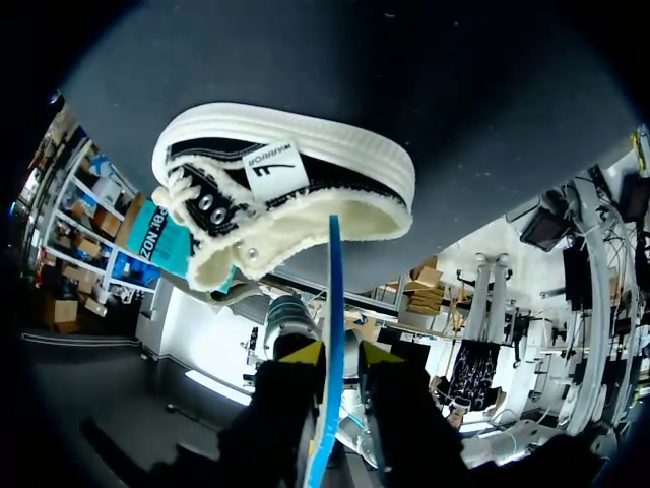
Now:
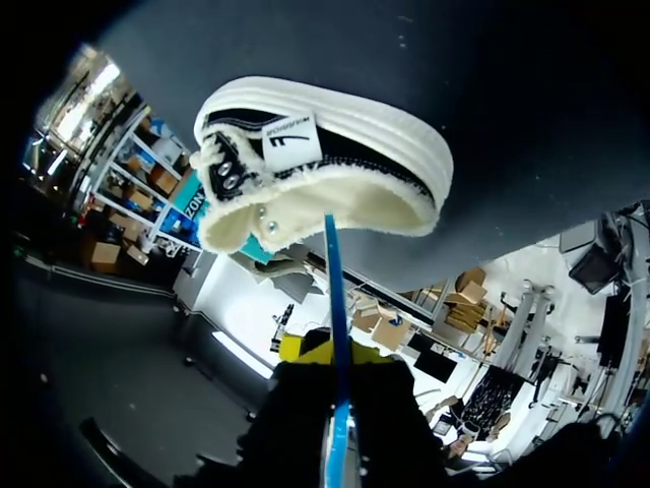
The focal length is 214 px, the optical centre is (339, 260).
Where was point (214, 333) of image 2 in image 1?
[187, 374]
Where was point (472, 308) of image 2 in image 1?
[431, 291]
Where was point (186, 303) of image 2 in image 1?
[152, 348]
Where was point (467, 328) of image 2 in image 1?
[431, 311]
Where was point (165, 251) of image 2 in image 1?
[120, 298]
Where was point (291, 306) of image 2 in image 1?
[256, 329]
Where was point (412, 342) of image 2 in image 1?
[380, 337]
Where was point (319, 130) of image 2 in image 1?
[302, 157]
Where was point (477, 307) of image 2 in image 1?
[436, 289]
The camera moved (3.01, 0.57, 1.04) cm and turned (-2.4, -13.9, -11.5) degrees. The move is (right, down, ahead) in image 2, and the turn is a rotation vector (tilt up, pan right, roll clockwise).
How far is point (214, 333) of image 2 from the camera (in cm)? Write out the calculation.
In image 1: (187, 374)
Lens distortion: too large to triangulate
Estimated depth ≈ 337.6 cm
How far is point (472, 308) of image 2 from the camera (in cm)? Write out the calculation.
In image 1: (431, 291)
Lens distortion: too large to triangulate
Estimated depth ≈ 241.6 cm
